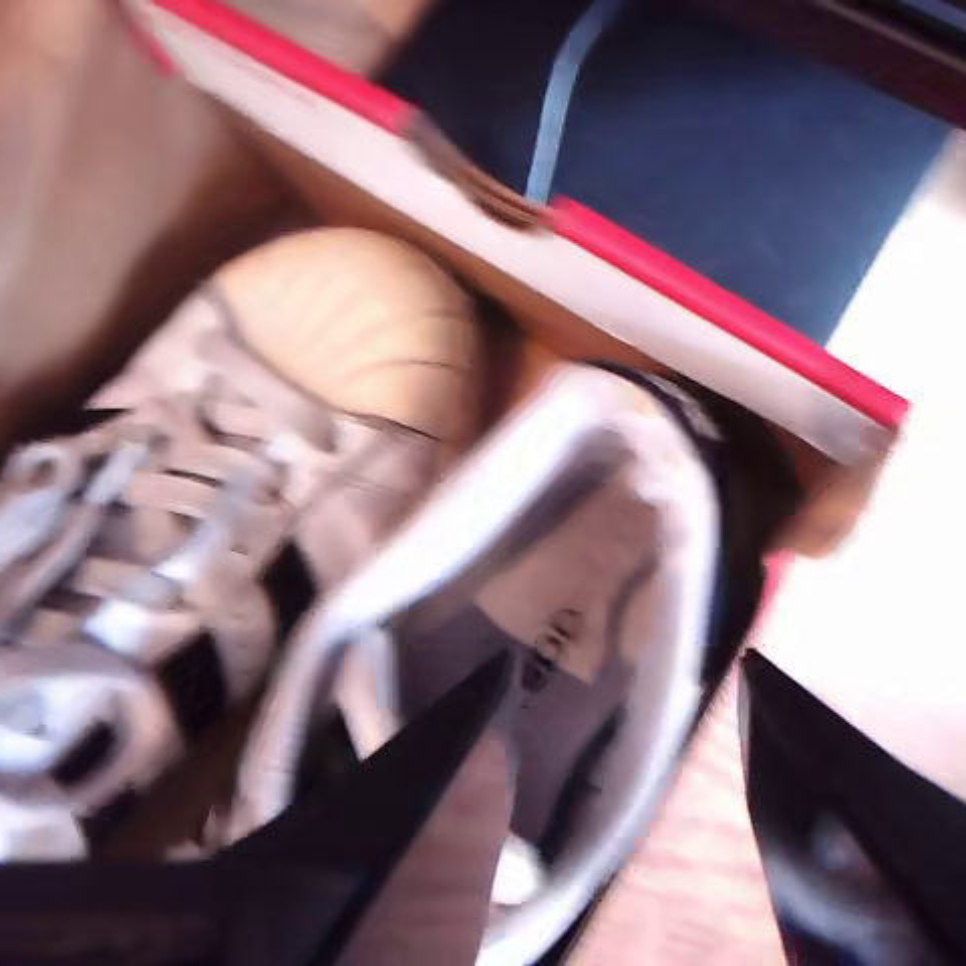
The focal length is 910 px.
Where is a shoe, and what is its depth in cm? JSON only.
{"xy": [143, 554], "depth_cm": 21.0}
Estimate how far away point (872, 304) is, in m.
0.309
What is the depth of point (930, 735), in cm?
27.7
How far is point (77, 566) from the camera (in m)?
0.204
